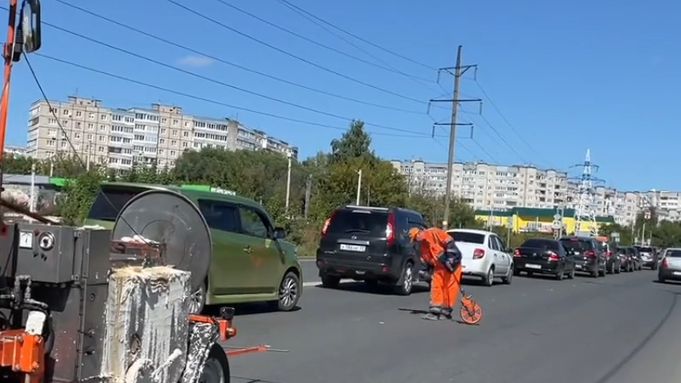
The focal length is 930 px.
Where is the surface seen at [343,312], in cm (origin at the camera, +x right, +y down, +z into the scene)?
(6, 215, 1648)

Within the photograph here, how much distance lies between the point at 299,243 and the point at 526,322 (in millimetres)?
27907

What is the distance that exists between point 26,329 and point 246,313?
10.3 metres

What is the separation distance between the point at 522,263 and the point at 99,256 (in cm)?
3253

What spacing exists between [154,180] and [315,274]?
638cm

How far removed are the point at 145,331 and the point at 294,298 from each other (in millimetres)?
10546

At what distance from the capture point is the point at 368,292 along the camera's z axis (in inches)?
848

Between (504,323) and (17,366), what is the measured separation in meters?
13.6

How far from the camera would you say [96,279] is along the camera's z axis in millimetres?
5128

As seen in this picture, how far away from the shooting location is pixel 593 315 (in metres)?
20.8

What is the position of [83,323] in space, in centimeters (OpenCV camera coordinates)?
(-143, 73, 506)

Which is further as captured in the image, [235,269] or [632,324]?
[632,324]

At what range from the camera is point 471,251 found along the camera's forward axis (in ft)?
90.6

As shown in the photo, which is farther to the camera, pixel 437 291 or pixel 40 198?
pixel 437 291

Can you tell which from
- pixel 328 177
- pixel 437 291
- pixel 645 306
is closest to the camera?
pixel 437 291

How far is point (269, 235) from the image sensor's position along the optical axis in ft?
49.6

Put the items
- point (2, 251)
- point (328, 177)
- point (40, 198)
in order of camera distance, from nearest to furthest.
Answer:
point (2, 251) → point (40, 198) → point (328, 177)

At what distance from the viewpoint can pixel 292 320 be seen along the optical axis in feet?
47.5

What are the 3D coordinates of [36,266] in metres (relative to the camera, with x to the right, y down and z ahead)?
(-1.66, 0.41, 4.95)

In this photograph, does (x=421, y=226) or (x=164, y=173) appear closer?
(x=421, y=226)

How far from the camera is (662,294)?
104 ft

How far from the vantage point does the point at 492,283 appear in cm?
2917

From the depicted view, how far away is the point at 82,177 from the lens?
2294cm
